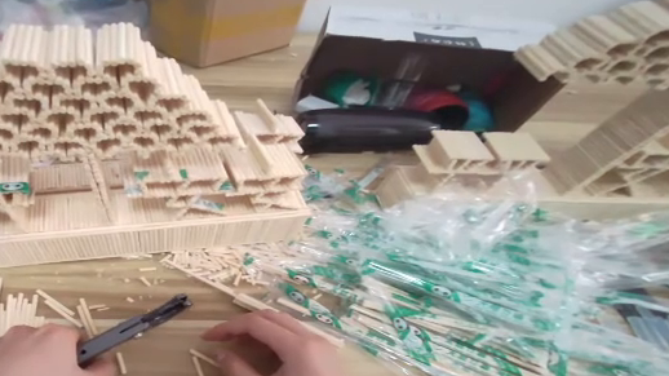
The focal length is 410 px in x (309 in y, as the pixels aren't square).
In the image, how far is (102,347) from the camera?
248 millimetres

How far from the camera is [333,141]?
2.291 feet

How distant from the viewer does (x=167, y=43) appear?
0.79 m

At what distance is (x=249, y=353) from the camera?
1.027 ft

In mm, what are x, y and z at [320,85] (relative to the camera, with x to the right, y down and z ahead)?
(-33, -215, 769)

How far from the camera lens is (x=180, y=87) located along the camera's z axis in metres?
0.26

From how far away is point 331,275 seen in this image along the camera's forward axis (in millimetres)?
436

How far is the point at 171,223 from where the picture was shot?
36.0 cm

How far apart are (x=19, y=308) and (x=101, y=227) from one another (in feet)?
0.42

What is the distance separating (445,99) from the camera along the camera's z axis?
0.73 metres

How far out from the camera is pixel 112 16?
75.0 cm

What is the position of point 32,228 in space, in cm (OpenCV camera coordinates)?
(-26.1, 3.9, 30.7)

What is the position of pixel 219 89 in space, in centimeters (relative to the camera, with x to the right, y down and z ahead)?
(-20.0, -23.0, 76.5)
